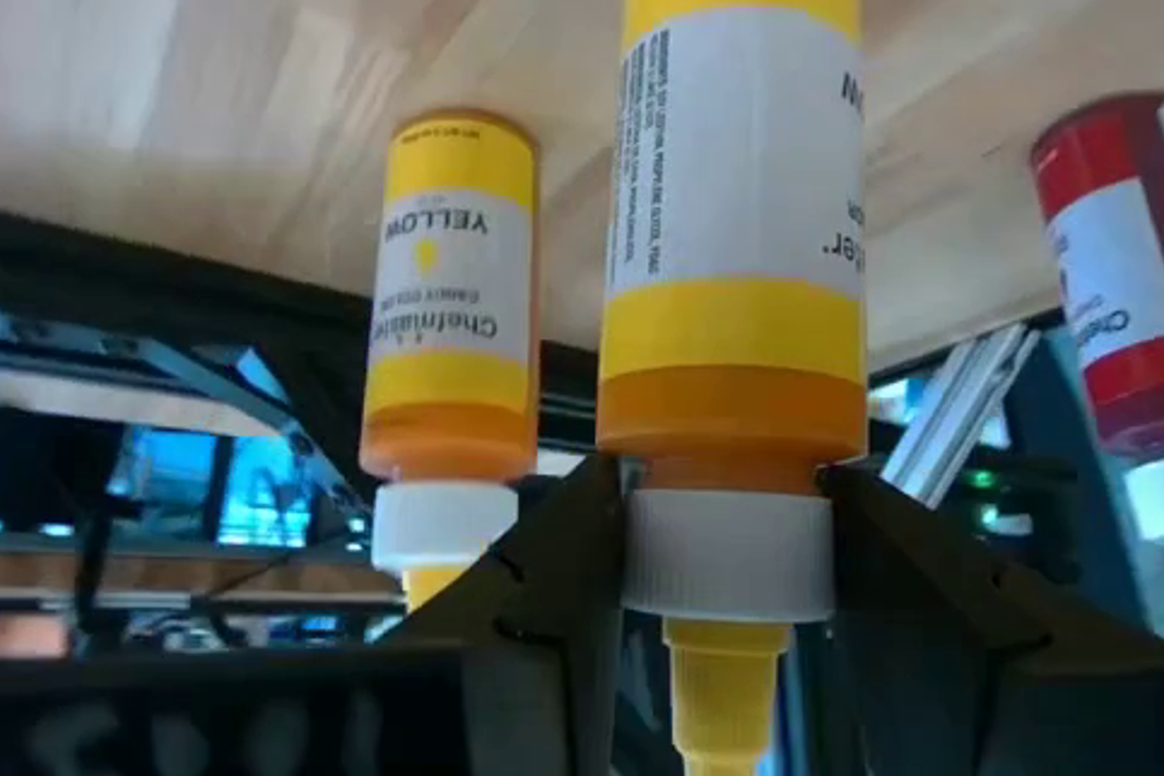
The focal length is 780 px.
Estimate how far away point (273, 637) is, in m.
1.103
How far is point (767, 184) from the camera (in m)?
0.094
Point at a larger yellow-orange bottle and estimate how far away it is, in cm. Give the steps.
Position in the image: (447, 444)
Opposite edges: (370, 353), (536, 363)
Apparent size = sqrt((536 - 370)^2 + (363 - 353)^2) = 166 px
Actual size ≈ 3.2 cm
Distance = focal length * actual size / apparent size = 780 * 3.2 / 166 = 15.0 cm
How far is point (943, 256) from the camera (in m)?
0.242
